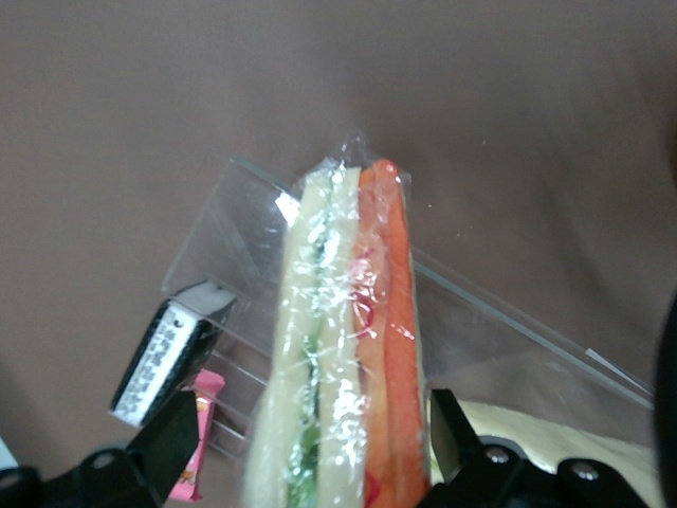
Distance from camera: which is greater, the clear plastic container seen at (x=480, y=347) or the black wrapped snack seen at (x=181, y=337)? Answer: The clear plastic container
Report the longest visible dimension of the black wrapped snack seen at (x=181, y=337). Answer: 89 millimeters
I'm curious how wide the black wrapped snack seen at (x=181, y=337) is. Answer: 39 millimeters
